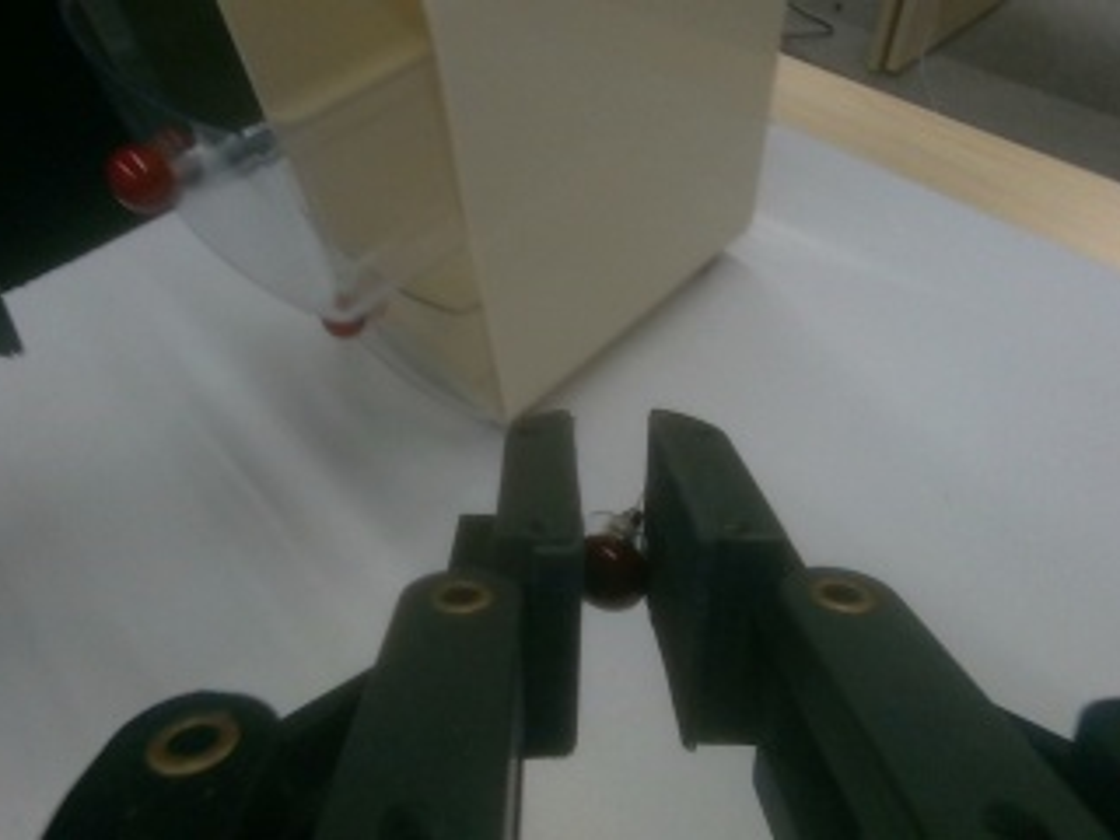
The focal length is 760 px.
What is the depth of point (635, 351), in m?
0.334
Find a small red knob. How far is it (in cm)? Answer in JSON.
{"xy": [138, 166], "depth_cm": 20.3}
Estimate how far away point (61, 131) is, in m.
1.113
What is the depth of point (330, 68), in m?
0.290
